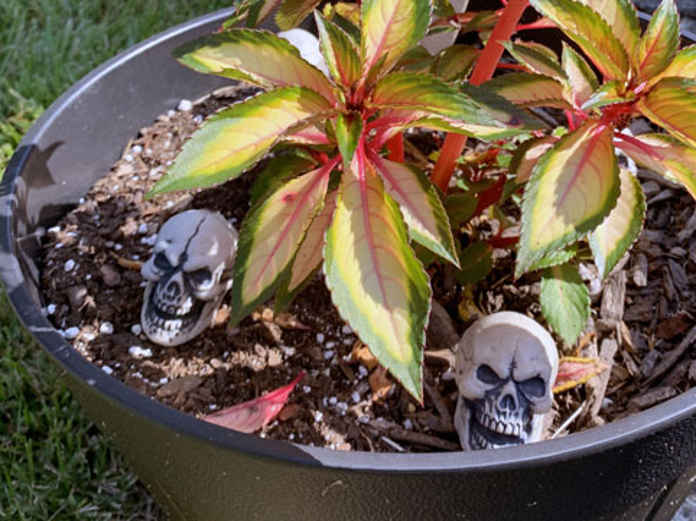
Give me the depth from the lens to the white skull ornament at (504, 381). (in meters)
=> About 0.539 m.
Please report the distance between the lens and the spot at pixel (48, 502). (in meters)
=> About 0.703 m.
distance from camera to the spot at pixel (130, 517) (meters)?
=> About 0.703 m.
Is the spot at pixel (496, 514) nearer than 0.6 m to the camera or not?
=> Yes.
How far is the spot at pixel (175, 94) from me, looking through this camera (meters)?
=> About 0.738 m.
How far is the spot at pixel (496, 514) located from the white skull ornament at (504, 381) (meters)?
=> About 0.062 m.
